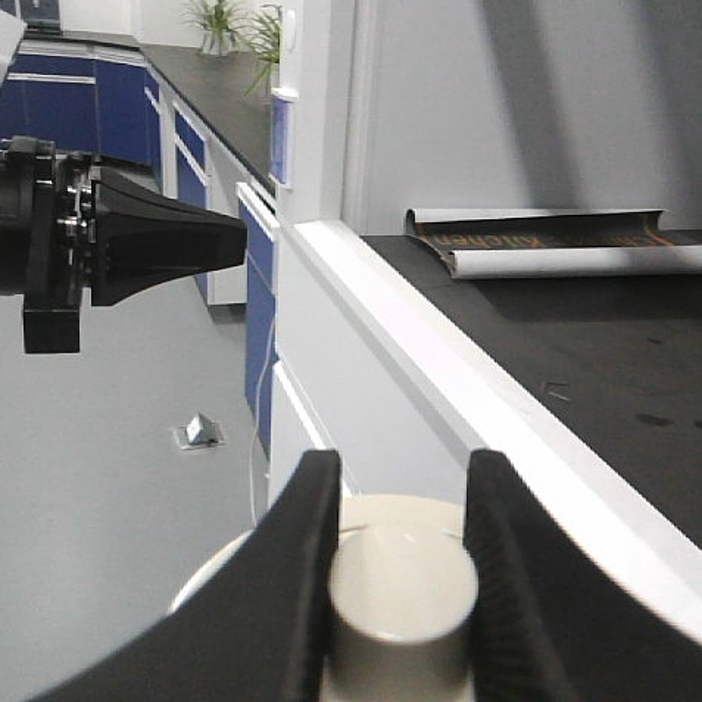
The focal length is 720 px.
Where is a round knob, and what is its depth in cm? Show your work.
Location: (401, 599)
Edges: (336, 612), (470, 612)
Size in pixels = 470 - 336 = 134 px
True size: about 1.9 cm
Depth = focal length * true size / size in pixels = 720 * 1.9 / 134 = 10.2 cm
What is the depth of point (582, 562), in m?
0.09
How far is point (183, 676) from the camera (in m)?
0.06
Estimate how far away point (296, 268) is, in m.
0.93
